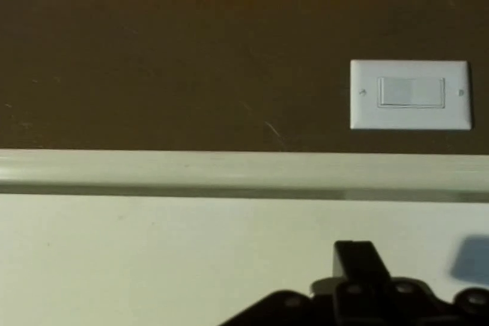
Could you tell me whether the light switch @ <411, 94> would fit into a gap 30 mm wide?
No

